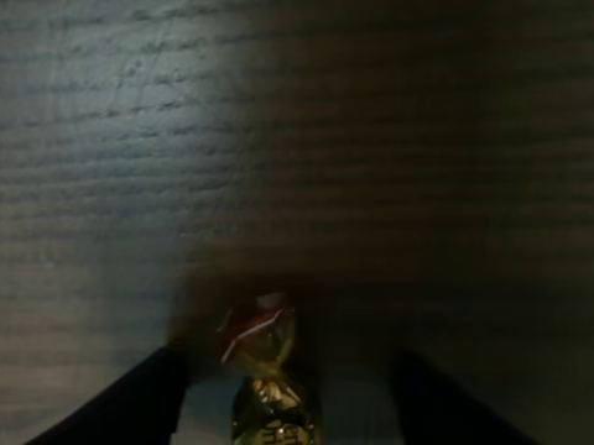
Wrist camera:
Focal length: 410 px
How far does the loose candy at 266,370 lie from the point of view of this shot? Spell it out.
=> Eight centimetres
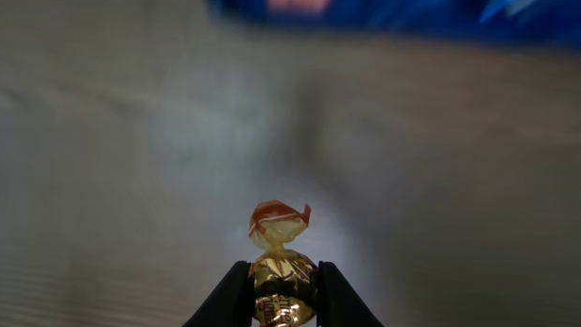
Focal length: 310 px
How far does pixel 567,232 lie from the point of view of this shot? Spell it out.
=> Twenty-two centimetres
